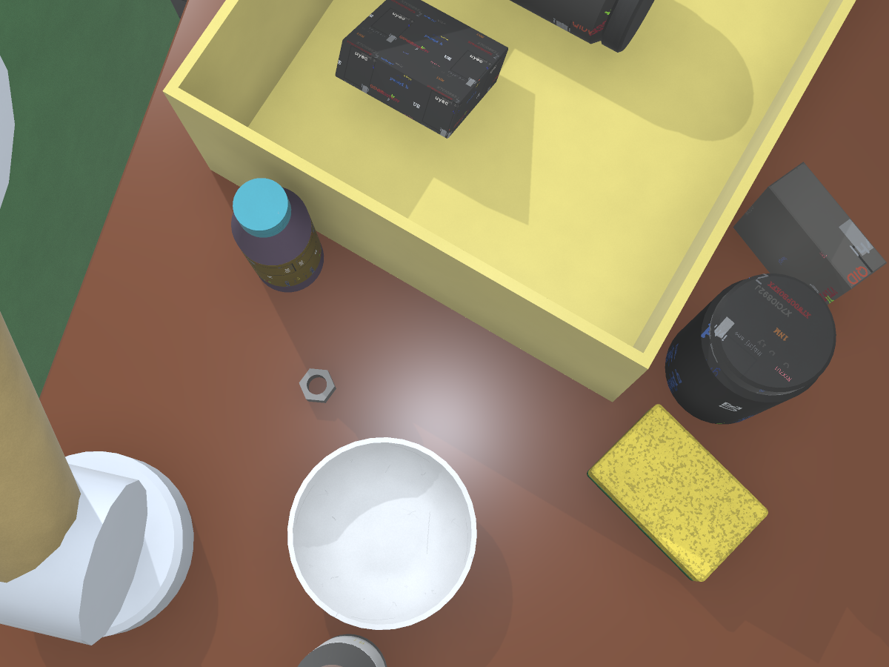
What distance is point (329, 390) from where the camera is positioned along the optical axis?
65.6 centimetres

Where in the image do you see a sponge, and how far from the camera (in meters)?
[677,493], 0.628 meters

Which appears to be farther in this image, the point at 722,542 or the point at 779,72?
the point at 779,72

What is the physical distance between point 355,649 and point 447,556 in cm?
9.3

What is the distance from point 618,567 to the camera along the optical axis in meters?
0.64

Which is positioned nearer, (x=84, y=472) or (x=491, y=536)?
(x=84, y=472)

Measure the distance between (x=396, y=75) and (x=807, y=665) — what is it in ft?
1.41

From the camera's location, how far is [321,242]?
2.249 ft

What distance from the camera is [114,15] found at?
4.296 feet

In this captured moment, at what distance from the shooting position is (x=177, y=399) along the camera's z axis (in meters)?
0.67

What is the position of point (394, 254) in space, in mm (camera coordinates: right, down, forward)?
(-29, -46, 627)

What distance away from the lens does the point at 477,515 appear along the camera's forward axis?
65.0cm

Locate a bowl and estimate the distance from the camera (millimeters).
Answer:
(381, 533), 644 millimeters

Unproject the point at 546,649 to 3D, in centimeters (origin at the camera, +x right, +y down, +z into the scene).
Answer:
(6.1, 18.8, 63.4)

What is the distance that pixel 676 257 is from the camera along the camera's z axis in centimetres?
68.0

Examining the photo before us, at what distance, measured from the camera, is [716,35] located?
712 millimetres

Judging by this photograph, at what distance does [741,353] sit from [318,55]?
347 millimetres

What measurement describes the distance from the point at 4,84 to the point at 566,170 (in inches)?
16.98

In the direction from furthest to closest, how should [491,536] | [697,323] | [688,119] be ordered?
[688,119] → [491,536] → [697,323]
